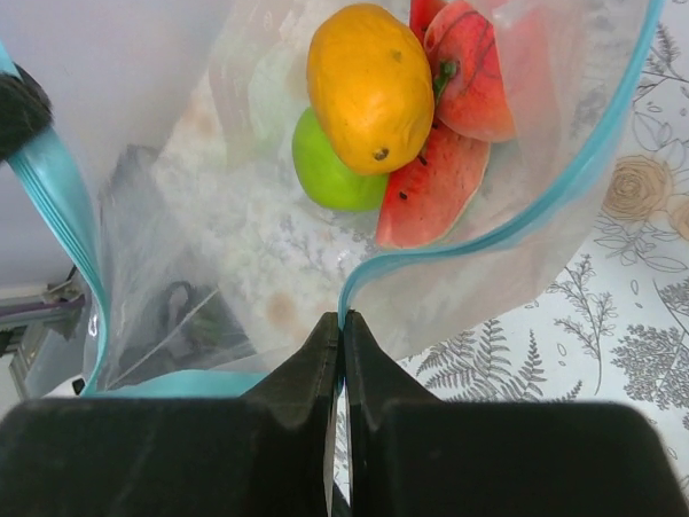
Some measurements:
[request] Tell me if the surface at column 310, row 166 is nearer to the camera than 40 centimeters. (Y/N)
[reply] Y
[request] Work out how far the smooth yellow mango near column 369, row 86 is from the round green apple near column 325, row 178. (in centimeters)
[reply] Roughly 8 centimeters in a straight line.
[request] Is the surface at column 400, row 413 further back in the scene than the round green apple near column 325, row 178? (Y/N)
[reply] N
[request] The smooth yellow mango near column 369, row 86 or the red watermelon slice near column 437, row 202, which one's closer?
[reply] It looks like the smooth yellow mango is nearer.
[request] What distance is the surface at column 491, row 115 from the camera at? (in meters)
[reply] Its depth is about 0.22 meters.
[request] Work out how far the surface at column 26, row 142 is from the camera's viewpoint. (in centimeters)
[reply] Maybe 10 centimeters.
